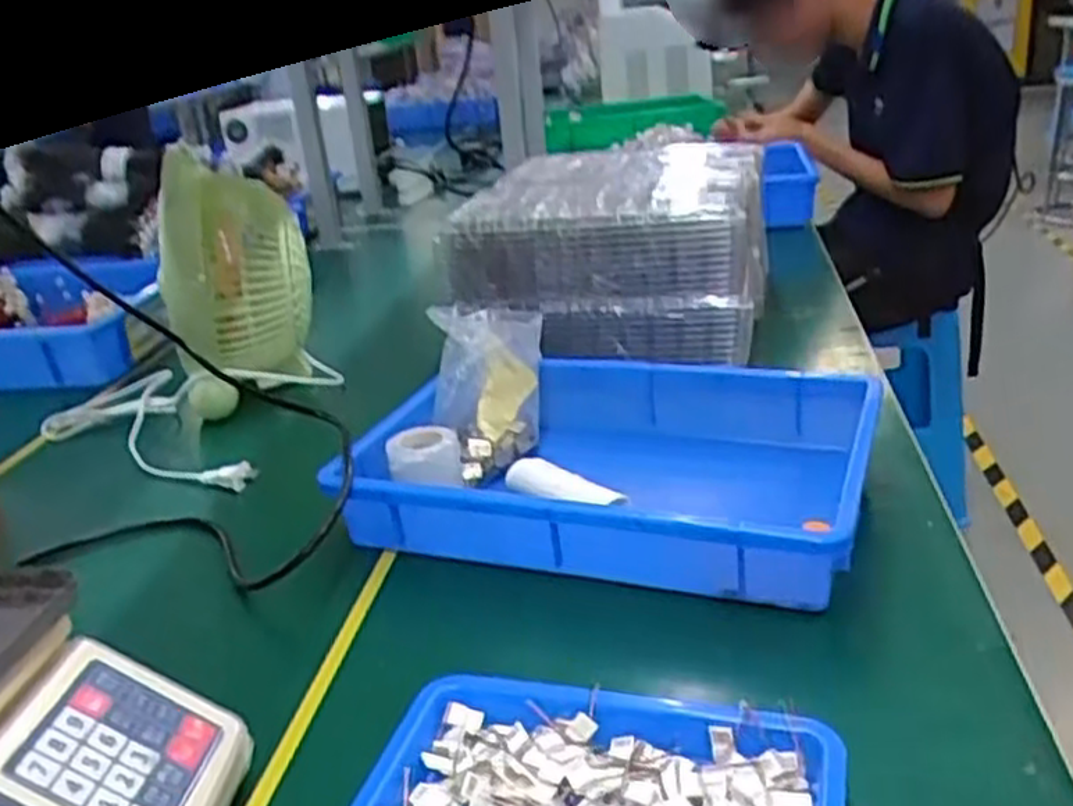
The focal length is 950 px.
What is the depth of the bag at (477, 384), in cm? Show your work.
Edge pixels: (477, 309), (477, 484)
Physical size: about 14.3 cm
Size in pixels = 484 - 309 = 175 px
Distance = focal length * physical size / size in pixels = 950 * 14.3 / 175 = 77.6 cm
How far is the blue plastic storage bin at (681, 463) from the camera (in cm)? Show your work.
Edge pixels: (352, 445), (859, 517)
Physical size: about 38.7 cm
Size in pixels = sqrt((859 - 352)^2 + (517 - 445)^2) = 512 px
Distance = focal length * physical size / size in pixels = 950 * 38.7 / 512 = 71.8 cm
